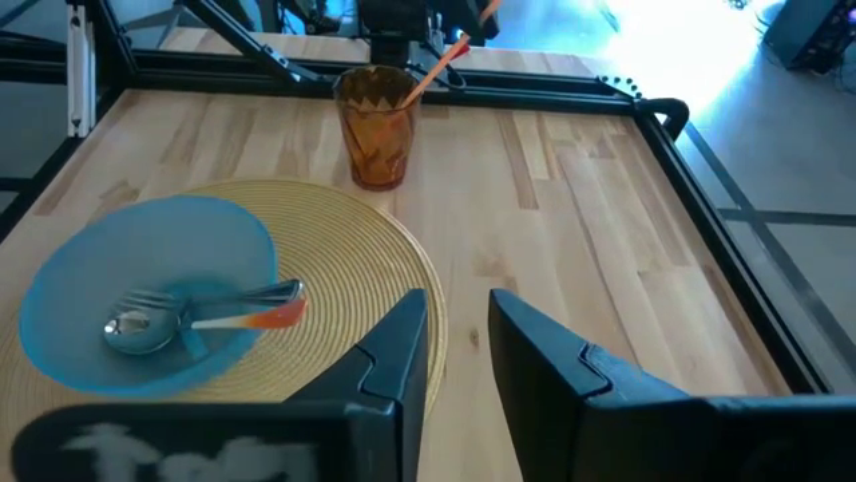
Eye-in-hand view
**Question:** what in-plane offset gets the end effector aligned with the amber cup near (376, 123) in the wrist cam view
Give it in millimetres.
**Answer:** Left: 59 millimetres; up: 11 millimetres

**Question:** From the fingertips, how would one move along the gripper's axes to arrive at the silver spoon near (139, 331) in millimetres?
**Answer:** Left: 237 millimetres; down: 133 millimetres; forward: 197 millimetres

**Question:** Camera view: the pale blue bowl near (161, 241) left or right of the gripper?
**Answer:** Left

**Question:** tcp to the pale blue bowl near (161, 241) along the approach axis, how far
Give it in millimetres.
**Answer:** 250 millimetres

